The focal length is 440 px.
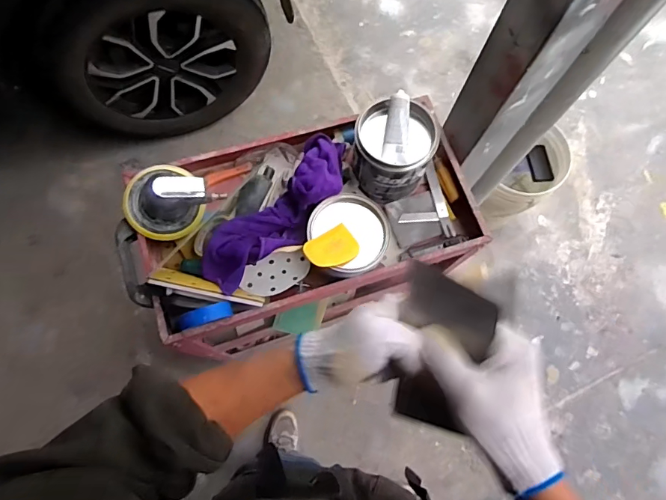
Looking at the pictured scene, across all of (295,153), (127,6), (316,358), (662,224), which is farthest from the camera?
(662,224)

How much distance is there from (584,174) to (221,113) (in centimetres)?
143.1

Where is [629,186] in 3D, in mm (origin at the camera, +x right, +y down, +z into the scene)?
(1146, -247, 1716)

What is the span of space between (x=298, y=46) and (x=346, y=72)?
24.1cm

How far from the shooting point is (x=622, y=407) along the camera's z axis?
4.993 ft

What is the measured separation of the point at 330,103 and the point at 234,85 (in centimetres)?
41.9

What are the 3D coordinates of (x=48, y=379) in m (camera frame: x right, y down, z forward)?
(-0.883, 0.400, 1.379)

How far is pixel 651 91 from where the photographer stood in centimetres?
180.8

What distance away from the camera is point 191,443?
0.346 metres

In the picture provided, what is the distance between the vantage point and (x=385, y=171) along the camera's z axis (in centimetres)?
84.5

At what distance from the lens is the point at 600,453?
151.4 centimetres

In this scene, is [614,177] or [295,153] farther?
[614,177]

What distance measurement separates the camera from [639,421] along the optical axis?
151.1cm

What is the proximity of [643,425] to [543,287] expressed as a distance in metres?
0.554

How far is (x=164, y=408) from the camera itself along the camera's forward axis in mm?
351

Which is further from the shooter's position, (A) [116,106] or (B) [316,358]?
(A) [116,106]

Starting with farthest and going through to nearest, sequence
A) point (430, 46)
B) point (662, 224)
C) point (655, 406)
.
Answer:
point (430, 46) > point (662, 224) > point (655, 406)

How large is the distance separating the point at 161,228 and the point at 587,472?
4.909ft

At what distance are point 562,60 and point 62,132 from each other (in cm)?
166.1

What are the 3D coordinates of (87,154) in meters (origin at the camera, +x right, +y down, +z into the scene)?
(-0.980, -0.382, 1.778)

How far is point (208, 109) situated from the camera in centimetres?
167.0

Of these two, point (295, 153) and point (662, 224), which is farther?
point (662, 224)

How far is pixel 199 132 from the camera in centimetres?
173.6
